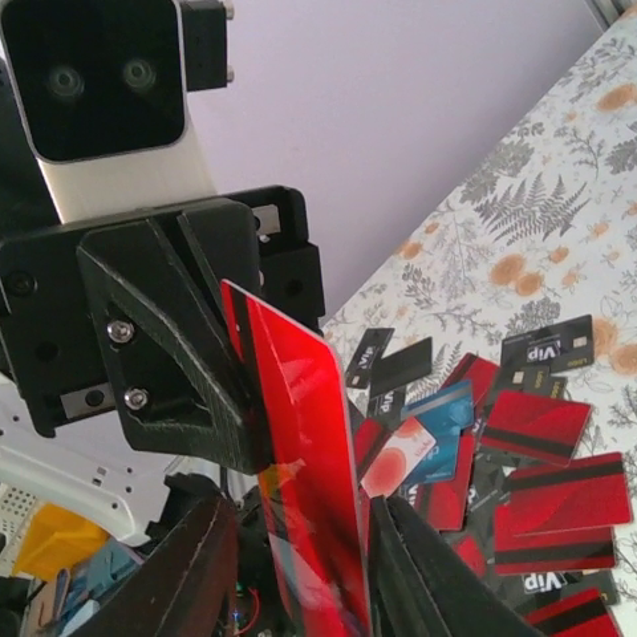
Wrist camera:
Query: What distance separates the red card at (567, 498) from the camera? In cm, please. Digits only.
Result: 41
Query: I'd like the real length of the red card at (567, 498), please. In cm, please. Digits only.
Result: 8
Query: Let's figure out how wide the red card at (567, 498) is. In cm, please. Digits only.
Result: 4
